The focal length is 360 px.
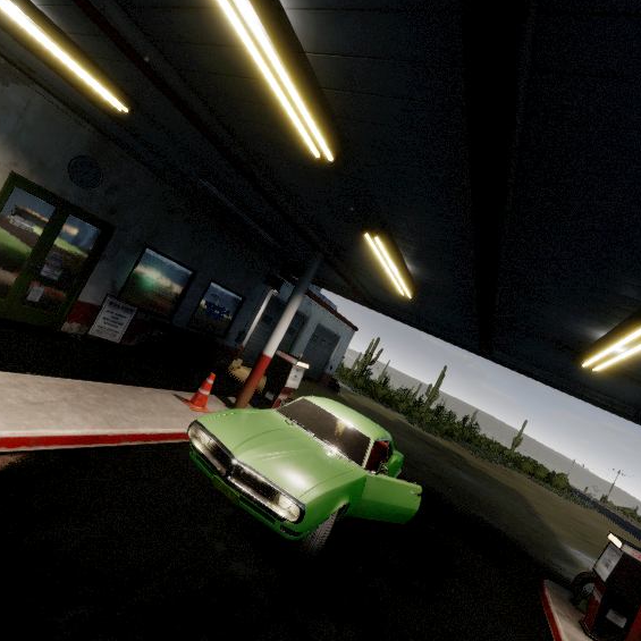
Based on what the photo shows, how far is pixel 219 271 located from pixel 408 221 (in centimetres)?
750

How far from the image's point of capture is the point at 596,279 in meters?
3.79

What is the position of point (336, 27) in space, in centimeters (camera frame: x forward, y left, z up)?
(253, -12, 198)

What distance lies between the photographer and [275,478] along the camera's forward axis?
386 cm

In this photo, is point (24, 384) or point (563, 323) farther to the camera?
point (563, 323)

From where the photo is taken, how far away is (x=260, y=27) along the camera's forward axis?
8.72ft

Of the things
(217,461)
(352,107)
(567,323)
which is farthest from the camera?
(567,323)

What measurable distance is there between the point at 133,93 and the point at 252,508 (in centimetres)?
585

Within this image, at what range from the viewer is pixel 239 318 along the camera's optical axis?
1256cm

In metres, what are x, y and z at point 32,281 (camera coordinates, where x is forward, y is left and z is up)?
(7.41, 5.63, 0.74)

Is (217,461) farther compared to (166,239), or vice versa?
(166,239)

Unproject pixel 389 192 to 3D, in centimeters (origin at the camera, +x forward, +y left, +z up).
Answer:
(431, -83, 150)

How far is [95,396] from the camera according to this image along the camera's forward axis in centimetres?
530

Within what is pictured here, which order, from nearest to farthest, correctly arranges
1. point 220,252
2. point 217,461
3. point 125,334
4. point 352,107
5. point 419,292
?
1. point 352,107
2. point 217,461
3. point 419,292
4. point 125,334
5. point 220,252

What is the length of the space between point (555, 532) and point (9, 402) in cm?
1713

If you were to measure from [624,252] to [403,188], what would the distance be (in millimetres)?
2186

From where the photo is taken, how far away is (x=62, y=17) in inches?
173

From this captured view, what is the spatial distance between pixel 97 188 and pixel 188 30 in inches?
211

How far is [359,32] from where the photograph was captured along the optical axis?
2470mm

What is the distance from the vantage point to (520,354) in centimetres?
854

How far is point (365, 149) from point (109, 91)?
4217mm

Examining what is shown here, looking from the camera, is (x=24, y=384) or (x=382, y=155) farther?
(x=24, y=384)

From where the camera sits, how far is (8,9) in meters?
4.38
